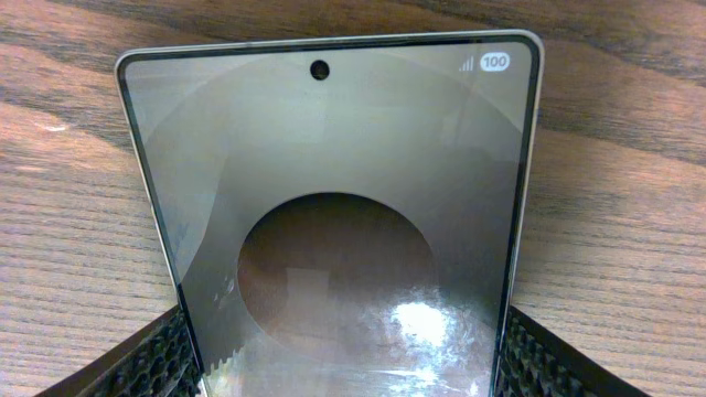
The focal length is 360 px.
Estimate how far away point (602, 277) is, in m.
0.091
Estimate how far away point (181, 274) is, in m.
0.088
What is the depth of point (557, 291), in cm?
9.3
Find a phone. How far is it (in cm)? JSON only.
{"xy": [334, 149], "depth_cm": 7.3}
